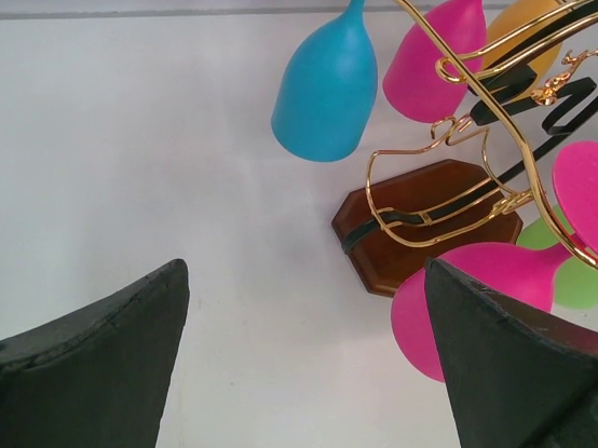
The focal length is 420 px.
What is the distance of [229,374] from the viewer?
1.277ft

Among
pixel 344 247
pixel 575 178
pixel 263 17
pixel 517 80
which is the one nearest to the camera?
pixel 575 178

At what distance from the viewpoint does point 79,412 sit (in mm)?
80

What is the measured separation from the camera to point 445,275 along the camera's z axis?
0.413 feet

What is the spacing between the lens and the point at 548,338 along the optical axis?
77 mm

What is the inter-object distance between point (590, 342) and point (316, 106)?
266mm

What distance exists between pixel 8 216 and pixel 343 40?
1.264 ft

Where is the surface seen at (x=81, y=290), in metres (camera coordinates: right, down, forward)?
(-0.210, 0.065, 0.412)

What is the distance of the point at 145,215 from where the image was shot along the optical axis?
457mm

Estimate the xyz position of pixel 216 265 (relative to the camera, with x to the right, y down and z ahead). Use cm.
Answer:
(-8.5, 4.2, 43.8)

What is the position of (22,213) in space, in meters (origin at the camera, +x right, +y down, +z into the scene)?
(-0.289, -0.011, 0.444)

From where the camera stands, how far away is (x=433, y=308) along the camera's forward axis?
0.138 m

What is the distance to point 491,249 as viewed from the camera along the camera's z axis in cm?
26.3

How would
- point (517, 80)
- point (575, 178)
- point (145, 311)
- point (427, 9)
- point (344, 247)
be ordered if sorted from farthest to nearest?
point (427, 9), point (344, 247), point (517, 80), point (575, 178), point (145, 311)

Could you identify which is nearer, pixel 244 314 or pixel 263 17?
pixel 244 314

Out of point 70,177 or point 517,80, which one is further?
point 70,177

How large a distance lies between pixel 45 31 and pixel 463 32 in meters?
0.548

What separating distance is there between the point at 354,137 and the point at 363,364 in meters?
0.216

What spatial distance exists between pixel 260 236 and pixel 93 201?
0.185m

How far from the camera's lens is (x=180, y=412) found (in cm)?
37.0

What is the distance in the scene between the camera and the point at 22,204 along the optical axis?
448 millimetres

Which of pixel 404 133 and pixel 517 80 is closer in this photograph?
pixel 517 80

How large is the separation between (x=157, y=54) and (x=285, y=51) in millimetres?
178
